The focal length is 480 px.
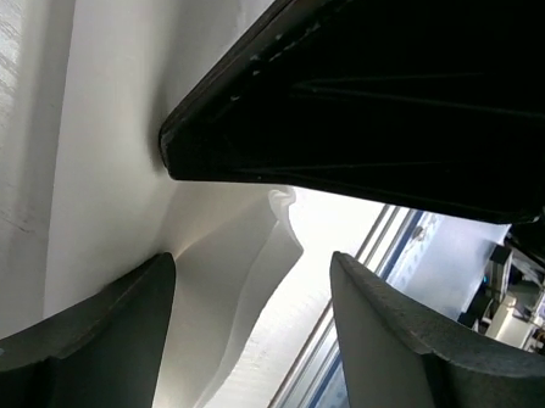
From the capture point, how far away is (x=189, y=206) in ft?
0.538

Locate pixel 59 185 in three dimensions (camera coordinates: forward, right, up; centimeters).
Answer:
(12.1, -5.5, 0.5)

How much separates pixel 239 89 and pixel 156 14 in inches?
1.69

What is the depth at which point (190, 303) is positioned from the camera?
176mm

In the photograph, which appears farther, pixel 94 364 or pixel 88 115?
pixel 88 115

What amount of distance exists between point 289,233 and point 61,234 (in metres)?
0.103

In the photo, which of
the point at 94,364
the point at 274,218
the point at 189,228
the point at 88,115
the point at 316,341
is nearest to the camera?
the point at 94,364

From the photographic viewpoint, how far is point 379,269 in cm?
35.5

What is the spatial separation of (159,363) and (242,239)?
0.066m

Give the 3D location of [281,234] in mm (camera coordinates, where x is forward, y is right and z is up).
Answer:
(201, 2, -13)

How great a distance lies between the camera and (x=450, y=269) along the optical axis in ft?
1.861

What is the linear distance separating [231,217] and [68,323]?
10.0 centimetres

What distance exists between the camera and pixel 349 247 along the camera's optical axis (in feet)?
0.976

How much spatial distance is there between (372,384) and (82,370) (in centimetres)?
5.7

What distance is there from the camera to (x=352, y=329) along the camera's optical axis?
11.7 cm

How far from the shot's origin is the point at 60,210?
12.4 cm

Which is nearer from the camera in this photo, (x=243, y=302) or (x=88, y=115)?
(x=88, y=115)

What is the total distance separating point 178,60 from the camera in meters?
0.137

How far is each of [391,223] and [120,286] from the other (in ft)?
0.839

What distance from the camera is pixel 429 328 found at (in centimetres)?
8.9

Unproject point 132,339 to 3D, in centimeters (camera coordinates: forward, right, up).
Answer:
(10.3, -3.1, -2.9)

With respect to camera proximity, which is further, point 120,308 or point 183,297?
point 183,297

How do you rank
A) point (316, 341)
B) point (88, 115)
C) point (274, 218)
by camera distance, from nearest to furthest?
1. point (88, 115)
2. point (274, 218)
3. point (316, 341)
